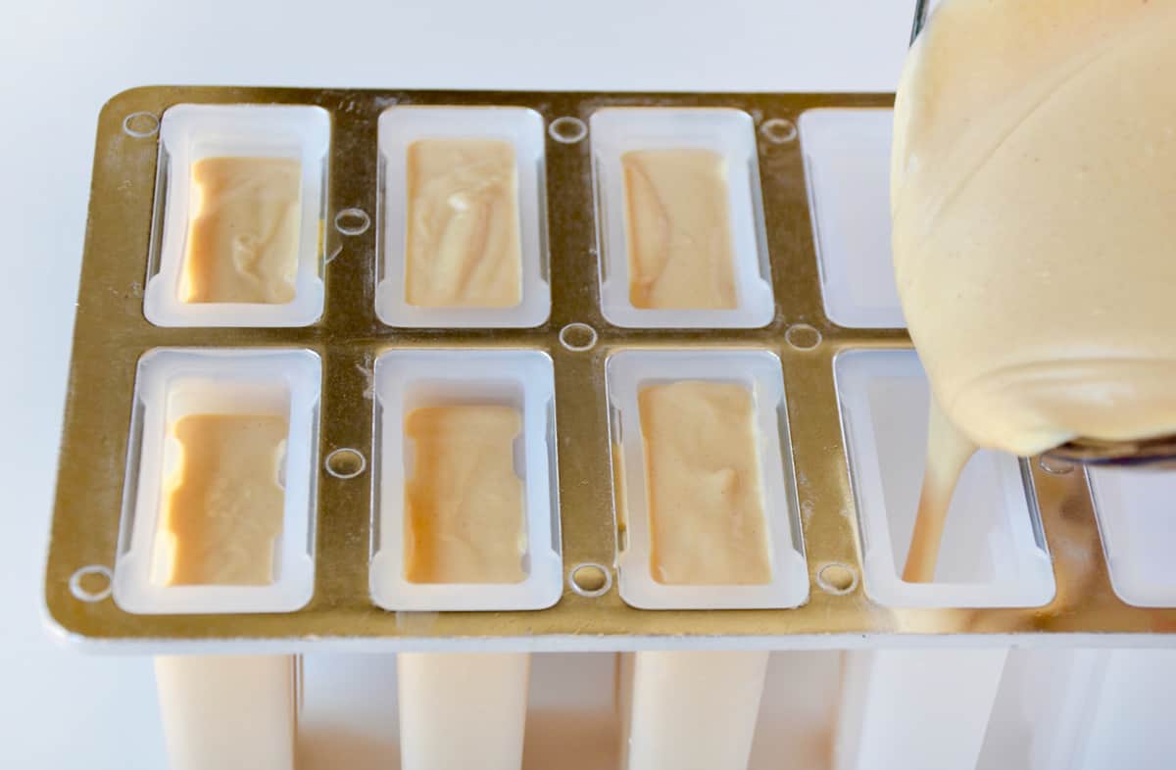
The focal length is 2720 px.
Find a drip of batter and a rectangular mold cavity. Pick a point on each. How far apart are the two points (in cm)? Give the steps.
Drip of batter: at (935, 493), depth ≈ 47.0 cm
Rectangular mold cavity: at (163, 458), depth ≈ 46.9 cm
Difference in the image plane ≈ 13.4 cm
Depth difference = 47.0 − 46.9 = 0.1 cm
Distance = √(difference in the image plane² + depth difference²) = √(13.4² + 0.1²) = 13.4 cm
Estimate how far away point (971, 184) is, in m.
0.44
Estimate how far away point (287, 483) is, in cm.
46.9
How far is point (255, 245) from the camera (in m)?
0.51
